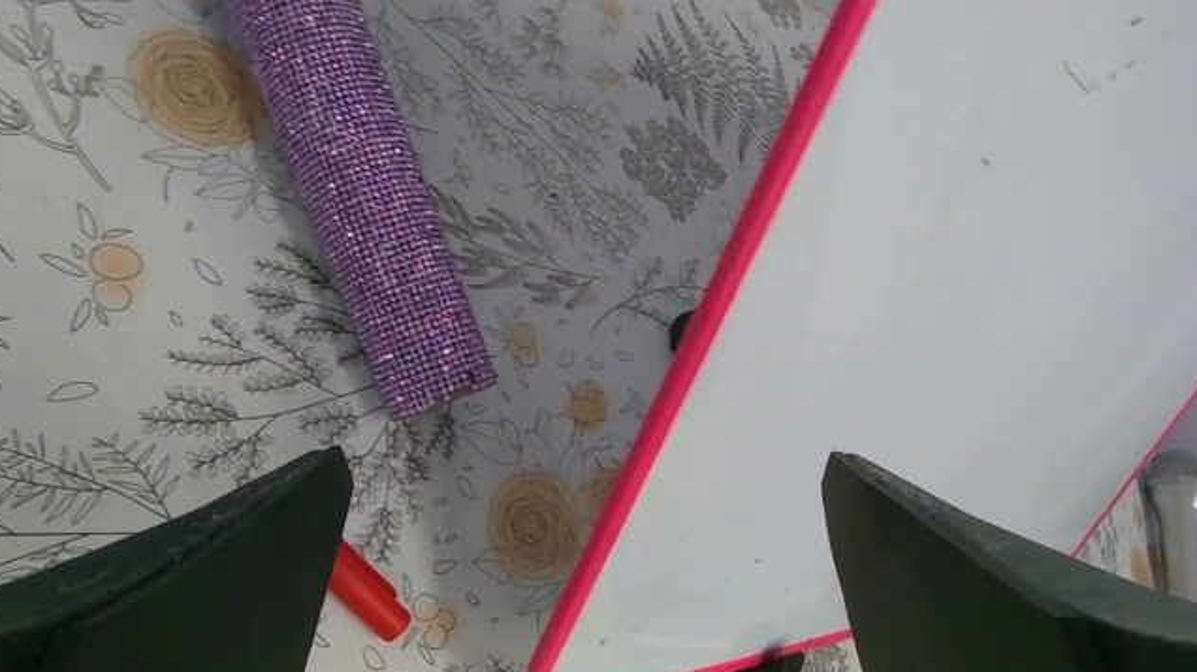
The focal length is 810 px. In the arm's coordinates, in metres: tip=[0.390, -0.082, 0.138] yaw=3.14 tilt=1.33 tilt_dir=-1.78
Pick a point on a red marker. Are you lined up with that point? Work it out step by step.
Red marker: at (358, 586)
Where the gripper would land if it went straight down: (317, 555)
Gap right in the picture ~ 0.010 m
Gap up in the picture ~ -0.009 m
Picture right, in the arm's axes = (cos(yaw), sin(yaw)) = (cos(3.14), sin(3.14)) = (-1.000, 0.002)
Picture up, in the arm's axes = (-sin(yaw), cos(yaw)) = (-0.002, -1.000)
Move = gap right * picture right + gap up * picture up = 0.010 * (-1.000, 0.002) + (-0.009) * (-0.002, -1.000) = (-0.010, 0.009) m
Target = tip + move = (0.390, -0.082) + (-0.010, 0.009) = (0.380, -0.073) m
Length of the move = sqrt((-0.010)**2 + 0.009**2) = 0.013 m
Lined up (within 0.02 m)? 0.013 < 0.02, so yes
